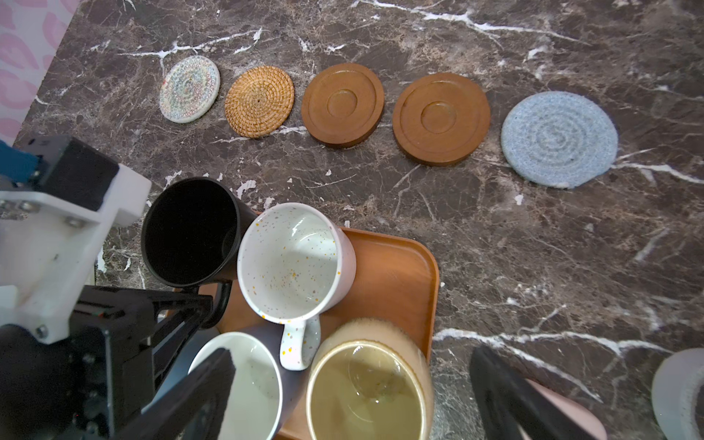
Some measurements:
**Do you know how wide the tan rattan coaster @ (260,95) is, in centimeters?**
It's about 10.5 cm across.

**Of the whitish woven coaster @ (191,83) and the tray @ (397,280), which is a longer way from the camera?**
It would be the whitish woven coaster.

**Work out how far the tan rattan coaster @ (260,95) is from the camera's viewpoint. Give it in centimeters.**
Maybe 35.2 cm.

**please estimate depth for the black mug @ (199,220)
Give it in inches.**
It's roughly 10.5 in from the lens.

